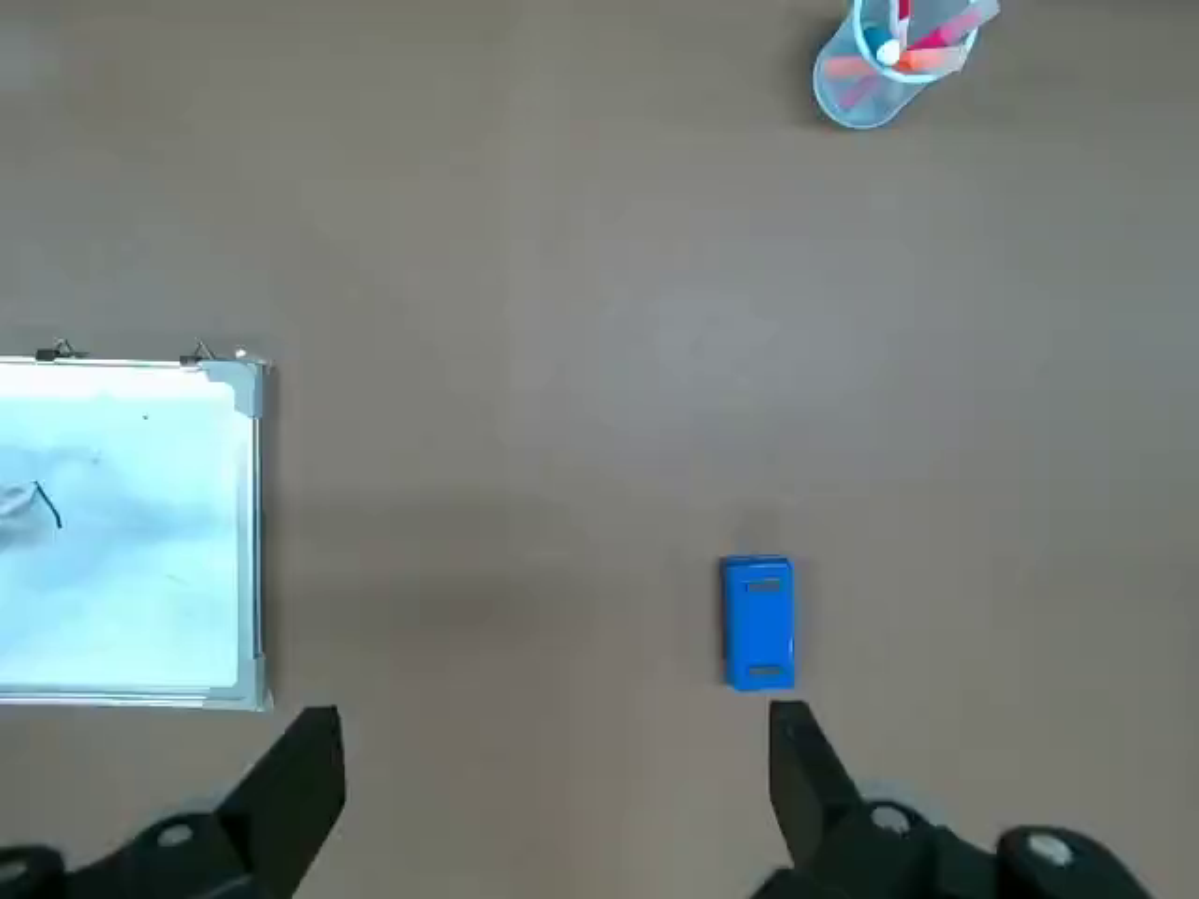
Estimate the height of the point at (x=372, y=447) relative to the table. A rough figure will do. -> Approximately 0 cm
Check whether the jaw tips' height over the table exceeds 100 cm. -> No
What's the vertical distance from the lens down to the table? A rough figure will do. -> Approximately 62 cm
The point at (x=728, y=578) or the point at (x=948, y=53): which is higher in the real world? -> The point at (x=948, y=53)
